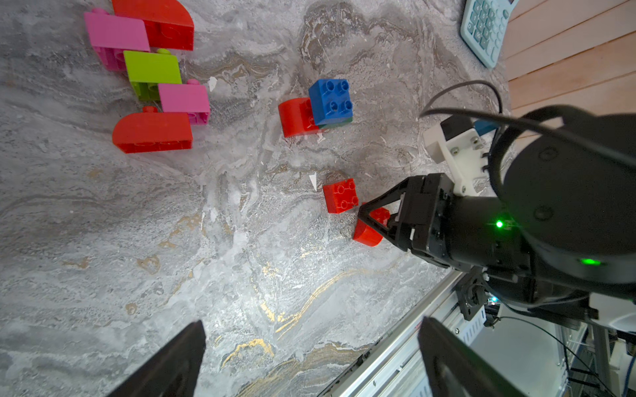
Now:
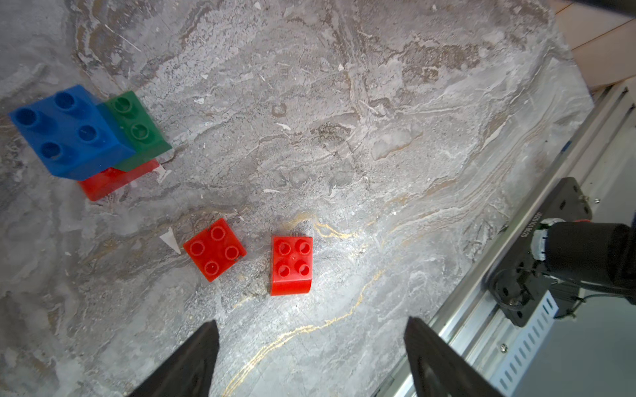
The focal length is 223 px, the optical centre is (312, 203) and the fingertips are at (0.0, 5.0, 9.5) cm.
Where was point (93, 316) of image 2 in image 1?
[263, 209]
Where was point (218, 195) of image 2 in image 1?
[343, 164]
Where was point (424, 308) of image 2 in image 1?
[423, 286]
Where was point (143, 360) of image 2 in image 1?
[279, 251]
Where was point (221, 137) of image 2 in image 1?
[353, 130]
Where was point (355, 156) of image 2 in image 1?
[412, 174]
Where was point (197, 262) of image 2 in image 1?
[336, 198]
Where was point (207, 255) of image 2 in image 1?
[343, 196]
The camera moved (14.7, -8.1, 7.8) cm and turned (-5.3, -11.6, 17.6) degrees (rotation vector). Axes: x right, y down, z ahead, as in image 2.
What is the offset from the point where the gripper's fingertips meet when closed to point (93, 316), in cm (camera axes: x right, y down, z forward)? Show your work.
Match in image 1: (263, 209)
Lens distortion: small
Without the rotation = (263, 209) rotated by (5.3, 11.6, -17.6) degrees = (309, 196)
Disparity in x = 309 - 93 = 216 px
Pixels from centre = 309 - 312 = -3 px
Depth = (focal length × move right - pixels from centre × move ahead) / disparity = (223 × 14.7 - (-3) × 7.8) / 216 = (3278.1 - (-23.4)) / 216 = 3301.5 / 216 = 15.3 cm
Right of the camera ≈ -15.0 cm
Down from the camera ≈ 7.3 cm
Offset = (right, down, depth) - fingertips = (-15.0, 7.3, 15.3) - (0.0, 5.0, 9.5) = (-15.0, 2.3, 5.8) cm
Is that point where the fingertips would close? no
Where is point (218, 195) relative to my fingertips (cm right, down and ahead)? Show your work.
Match in image 1: (343, 164)
Lens distortion: small
Without the rotation = (343, 164) rotated by (5.3, 11.6, -17.6) degrees = (374, 125)
Disparity in x = 374 - 218 = 156 px
Pixels from centre = 374 - 312 = 62 px
Depth = (focal length × move right - pixels from centre × move ahead) / disparity = (223 × 14.7 - 62 × 7.8) / 156 = (3278.1 - 483.6) / 156 = 2794.5 / 156 = 17.9 cm
Right of the camera = (x - centre x) × depth / focal length = (218 - 312) × 17.9 / 223 = -7.5 cm
Down from the camera = (y - centre y) × depth / focal length = (195 - 203) × 17.9 / 223 = -0.6 cm
Offset = (right, down, depth) - fingertips = (-7.5, -0.6, 17.9) - (0.0, 5.0, 9.5) = (-7.5, -5.6, 8.4) cm
Is that point where the fingertips would close? no
